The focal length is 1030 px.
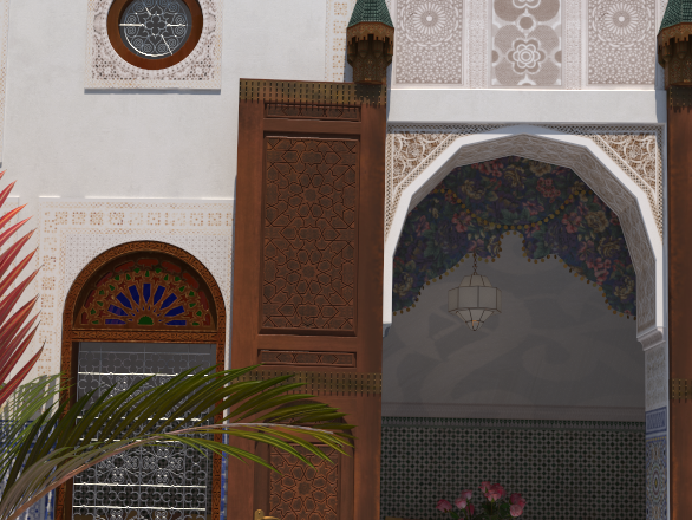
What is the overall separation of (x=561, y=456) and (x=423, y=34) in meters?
2.97

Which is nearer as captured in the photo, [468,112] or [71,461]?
[71,461]

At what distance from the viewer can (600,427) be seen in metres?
6.23

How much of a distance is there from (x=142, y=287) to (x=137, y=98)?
763 mm

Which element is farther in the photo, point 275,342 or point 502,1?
point 502,1

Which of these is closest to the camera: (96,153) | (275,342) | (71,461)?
(71,461)

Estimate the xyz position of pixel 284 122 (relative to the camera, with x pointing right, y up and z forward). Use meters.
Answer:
(-0.24, 0.52, 4.10)

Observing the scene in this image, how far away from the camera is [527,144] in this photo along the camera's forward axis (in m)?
4.30

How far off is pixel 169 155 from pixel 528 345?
2.97 m

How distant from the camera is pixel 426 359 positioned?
6314 millimetres

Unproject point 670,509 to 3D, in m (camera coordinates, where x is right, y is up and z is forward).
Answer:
(1.21, -0.93, 3.84)

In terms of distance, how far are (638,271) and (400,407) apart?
89.8 inches

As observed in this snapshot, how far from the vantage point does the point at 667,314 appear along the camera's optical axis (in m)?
4.02

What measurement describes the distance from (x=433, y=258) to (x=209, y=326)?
39.1 inches

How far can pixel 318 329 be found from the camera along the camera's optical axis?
3.93 meters

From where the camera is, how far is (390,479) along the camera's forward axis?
615 centimetres

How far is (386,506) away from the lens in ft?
20.1

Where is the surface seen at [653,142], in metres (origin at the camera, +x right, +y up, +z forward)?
(1.19, 0.44, 4.19)

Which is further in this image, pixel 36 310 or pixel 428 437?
pixel 428 437

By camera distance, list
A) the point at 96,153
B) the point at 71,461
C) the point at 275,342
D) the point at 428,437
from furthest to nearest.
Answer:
the point at 428,437 → the point at 96,153 → the point at 275,342 → the point at 71,461

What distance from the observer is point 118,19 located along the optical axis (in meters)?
4.31

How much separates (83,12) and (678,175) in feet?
7.98

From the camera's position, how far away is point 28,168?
13.6ft
